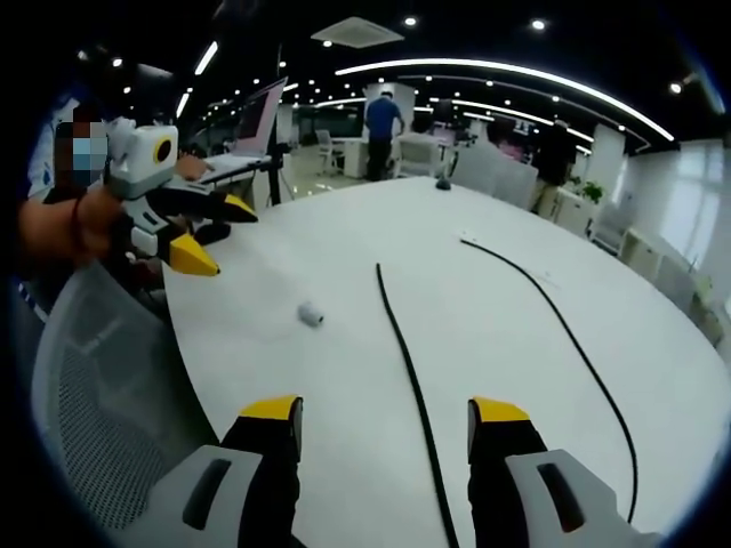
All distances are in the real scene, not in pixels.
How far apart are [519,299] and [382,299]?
240 millimetres

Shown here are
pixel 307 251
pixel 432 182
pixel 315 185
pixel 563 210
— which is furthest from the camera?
pixel 315 185

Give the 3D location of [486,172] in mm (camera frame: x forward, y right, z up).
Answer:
(1098, 588, 599)

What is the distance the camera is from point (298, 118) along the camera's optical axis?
4.591 meters

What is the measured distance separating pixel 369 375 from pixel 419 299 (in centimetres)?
14.9

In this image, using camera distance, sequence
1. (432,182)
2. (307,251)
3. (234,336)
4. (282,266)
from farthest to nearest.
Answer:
(432,182), (307,251), (282,266), (234,336)

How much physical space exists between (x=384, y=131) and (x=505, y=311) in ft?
10.683

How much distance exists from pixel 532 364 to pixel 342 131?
19.895 feet

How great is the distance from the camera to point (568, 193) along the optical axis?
7.561ft

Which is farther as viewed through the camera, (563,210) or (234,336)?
(563,210)

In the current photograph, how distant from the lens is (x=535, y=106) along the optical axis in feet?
11.408

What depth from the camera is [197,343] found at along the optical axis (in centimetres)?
24.4

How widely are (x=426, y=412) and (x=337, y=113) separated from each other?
6430 mm

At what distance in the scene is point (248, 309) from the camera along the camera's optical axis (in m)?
0.306

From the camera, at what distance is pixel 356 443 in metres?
0.181

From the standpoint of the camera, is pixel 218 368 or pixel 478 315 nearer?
pixel 218 368

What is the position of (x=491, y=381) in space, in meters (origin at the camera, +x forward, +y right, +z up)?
(0.239, 0.132, -0.111)

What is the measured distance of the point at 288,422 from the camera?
0.250 ft

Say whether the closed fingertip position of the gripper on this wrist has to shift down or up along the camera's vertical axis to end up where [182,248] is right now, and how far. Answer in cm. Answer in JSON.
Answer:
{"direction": "up", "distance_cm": 9.3}

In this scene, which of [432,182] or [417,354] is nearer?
[417,354]

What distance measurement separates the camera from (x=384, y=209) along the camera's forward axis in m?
0.661

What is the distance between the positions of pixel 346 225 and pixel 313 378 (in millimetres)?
397

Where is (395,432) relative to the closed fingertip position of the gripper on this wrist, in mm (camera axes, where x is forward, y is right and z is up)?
(67, 14, -74)

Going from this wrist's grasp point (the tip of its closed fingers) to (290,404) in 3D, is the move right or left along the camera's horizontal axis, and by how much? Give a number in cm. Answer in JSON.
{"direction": "left", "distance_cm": 4.0}

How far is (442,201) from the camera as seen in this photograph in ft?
2.608

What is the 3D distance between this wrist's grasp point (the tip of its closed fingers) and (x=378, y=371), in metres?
0.127

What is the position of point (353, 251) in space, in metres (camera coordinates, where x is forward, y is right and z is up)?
(0.452, -0.042, 0.063)
